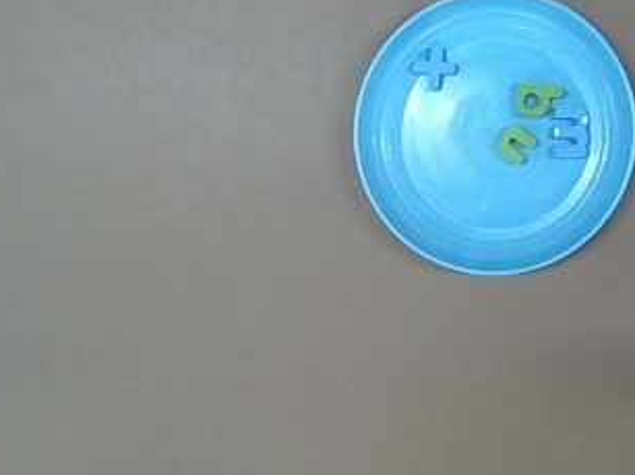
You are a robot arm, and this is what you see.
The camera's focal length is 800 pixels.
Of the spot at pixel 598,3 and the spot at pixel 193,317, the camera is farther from the spot at pixel 193,317.
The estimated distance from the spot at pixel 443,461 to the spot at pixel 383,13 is 13.5 inches.
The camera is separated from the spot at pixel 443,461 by 24.3 inches.
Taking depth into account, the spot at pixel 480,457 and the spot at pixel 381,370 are 4.1 inches apart.
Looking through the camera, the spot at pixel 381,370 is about 24.4 inches away.
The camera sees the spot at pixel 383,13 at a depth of 23.2 inches.
